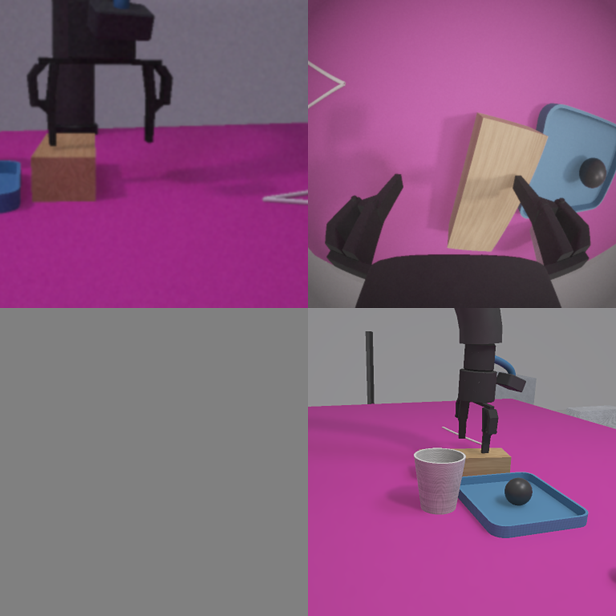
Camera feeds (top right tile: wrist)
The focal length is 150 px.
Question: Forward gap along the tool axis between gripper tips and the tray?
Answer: 0.043 meters

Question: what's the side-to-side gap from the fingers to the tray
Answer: 0.149 meters right

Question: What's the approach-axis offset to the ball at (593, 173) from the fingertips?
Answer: 0.010 meters

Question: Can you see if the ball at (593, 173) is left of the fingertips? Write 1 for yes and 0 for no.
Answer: 0

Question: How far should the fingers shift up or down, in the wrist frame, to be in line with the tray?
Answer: 0.011 meters up

